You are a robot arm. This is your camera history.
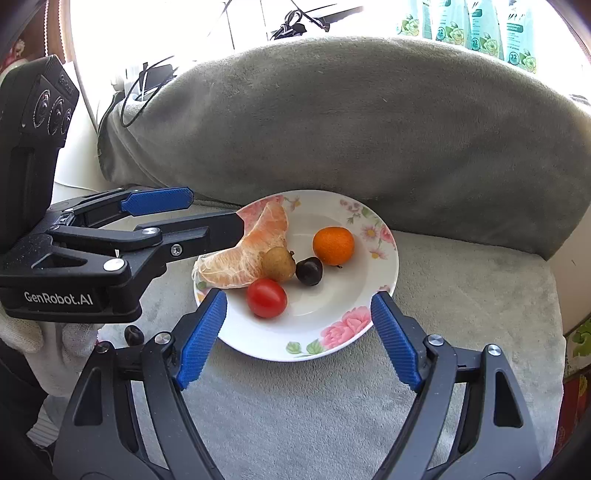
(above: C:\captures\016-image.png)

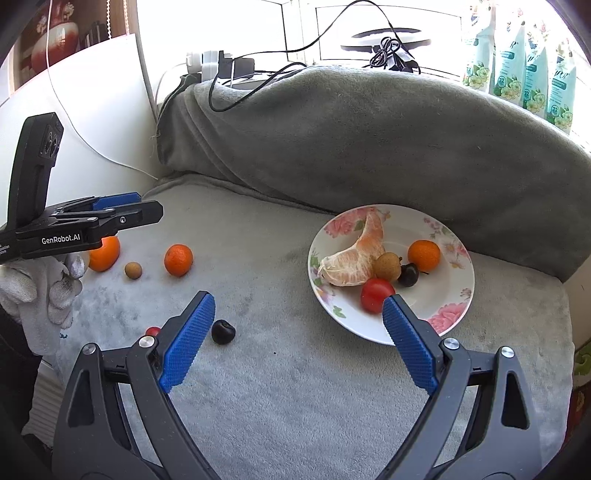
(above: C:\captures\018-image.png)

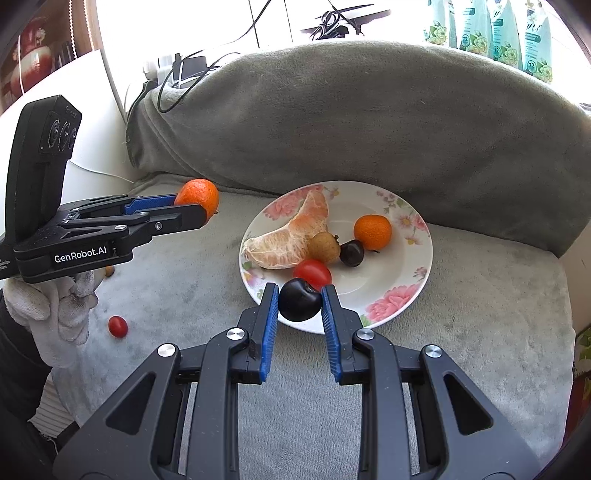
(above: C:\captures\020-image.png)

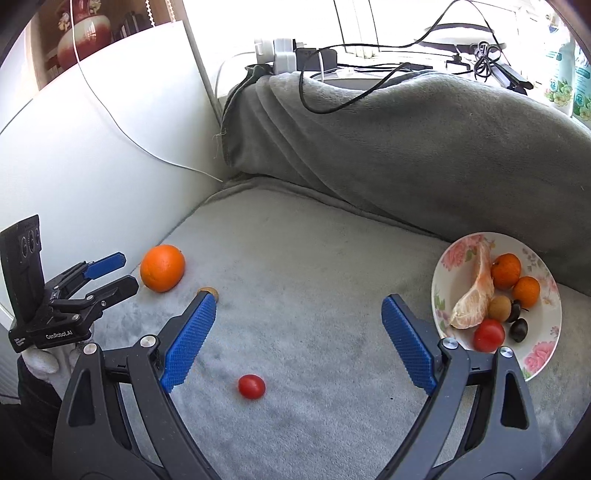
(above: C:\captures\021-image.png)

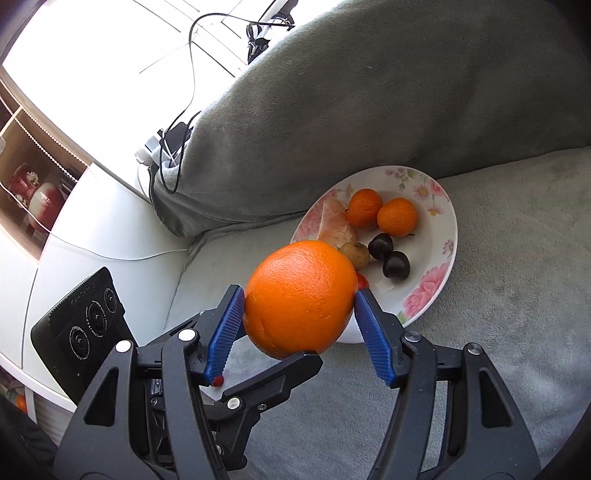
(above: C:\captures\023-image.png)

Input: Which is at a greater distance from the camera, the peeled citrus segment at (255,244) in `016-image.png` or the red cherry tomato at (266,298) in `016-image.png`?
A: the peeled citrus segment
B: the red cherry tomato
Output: A: the peeled citrus segment
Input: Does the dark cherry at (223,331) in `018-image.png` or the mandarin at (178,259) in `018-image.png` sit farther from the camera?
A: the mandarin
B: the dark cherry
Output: A: the mandarin
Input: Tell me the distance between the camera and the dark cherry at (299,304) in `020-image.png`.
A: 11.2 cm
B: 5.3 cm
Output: A: 11.2 cm
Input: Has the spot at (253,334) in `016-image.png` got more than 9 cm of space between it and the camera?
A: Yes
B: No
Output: A: Yes
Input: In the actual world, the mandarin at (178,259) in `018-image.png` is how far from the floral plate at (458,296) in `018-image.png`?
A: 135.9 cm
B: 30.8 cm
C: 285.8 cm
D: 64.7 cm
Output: B: 30.8 cm
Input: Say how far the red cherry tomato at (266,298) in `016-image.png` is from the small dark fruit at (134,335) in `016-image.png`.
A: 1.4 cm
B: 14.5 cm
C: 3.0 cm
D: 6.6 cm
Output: B: 14.5 cm
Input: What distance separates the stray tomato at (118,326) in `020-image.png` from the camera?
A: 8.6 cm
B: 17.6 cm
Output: B: 17.6 cm
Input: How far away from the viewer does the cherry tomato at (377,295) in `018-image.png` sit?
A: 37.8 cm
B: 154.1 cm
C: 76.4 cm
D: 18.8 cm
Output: D: 18.8 cm
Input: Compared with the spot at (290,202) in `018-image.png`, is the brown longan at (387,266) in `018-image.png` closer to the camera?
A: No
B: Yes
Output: B: Yes
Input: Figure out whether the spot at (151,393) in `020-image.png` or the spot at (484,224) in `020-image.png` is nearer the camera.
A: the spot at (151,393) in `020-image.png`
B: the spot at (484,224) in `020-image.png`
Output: A: the spot at (151,393) in `020-image.png`
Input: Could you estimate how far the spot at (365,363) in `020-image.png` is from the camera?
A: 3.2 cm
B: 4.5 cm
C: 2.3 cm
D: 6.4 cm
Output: D: 6.4 cm
